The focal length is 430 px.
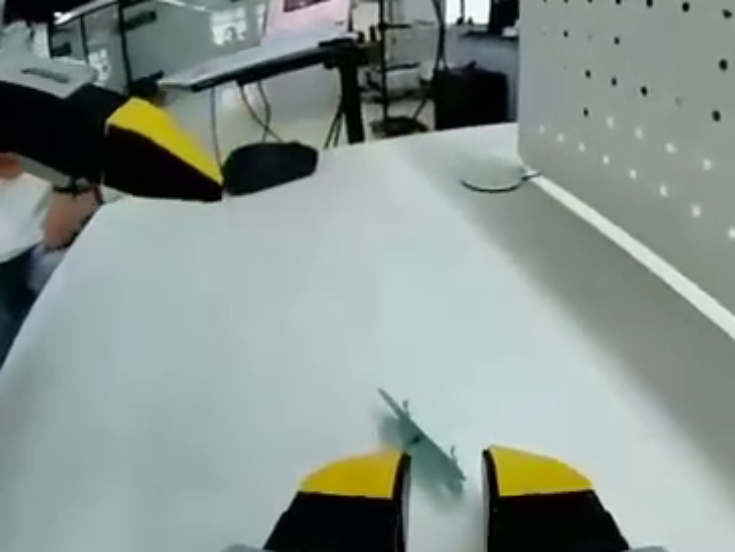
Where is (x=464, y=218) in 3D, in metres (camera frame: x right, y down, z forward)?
(0.067, -0.040, 0.287)

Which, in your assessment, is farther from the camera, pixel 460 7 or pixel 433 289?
pixel 460 7

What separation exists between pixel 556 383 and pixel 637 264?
11.0cm

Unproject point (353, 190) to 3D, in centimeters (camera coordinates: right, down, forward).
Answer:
(-1.3, -7.1, 35.3)

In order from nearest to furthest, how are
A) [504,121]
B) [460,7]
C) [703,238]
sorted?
[703,238]
[504,121]
[460,7]

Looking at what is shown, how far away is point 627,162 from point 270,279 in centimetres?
22.6

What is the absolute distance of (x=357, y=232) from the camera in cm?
29.1

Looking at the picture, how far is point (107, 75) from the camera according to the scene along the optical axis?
472.0cm

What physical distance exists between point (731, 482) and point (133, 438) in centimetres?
24.5

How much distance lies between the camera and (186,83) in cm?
48.4

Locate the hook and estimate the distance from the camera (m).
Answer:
[425, 452], 0.145 m

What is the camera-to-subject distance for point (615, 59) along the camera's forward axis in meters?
0.19

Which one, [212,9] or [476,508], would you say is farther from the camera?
[212,9]

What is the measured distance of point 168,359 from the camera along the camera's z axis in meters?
0.20

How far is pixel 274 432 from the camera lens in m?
0.16

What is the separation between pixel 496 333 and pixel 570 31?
20.3 cm

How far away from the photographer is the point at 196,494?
0.14m

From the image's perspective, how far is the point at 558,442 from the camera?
13.8 centimetres
